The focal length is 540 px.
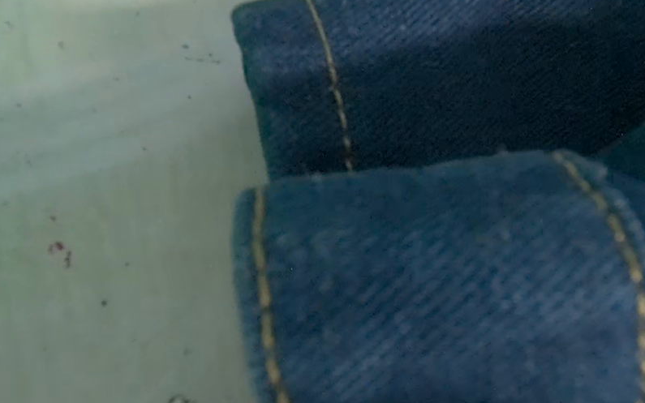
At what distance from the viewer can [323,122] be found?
104 mm

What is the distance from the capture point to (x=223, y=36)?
0.106 meters

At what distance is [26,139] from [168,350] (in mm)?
42

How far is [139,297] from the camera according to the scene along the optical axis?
0.344 ft

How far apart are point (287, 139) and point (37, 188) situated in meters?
0.043

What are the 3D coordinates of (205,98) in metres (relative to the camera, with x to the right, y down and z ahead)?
(-0.021, -0.018, 0.105)

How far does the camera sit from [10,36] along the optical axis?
0.104 meters

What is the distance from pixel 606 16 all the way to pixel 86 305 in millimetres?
113

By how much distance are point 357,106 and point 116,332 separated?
2.24 inches

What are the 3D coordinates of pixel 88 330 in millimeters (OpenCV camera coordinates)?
(-39, 21, 104)

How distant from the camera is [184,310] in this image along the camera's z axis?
0.105 m

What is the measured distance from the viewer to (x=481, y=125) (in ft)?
0.345

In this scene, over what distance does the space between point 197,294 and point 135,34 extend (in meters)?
0.046

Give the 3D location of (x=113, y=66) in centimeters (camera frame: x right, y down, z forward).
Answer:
(-3.6, -2.3, 10.5)

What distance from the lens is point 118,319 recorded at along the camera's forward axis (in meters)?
0.105

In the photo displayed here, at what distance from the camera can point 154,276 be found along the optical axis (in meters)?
0.105

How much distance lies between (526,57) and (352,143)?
4.0cm

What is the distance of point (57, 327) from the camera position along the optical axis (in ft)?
0.342
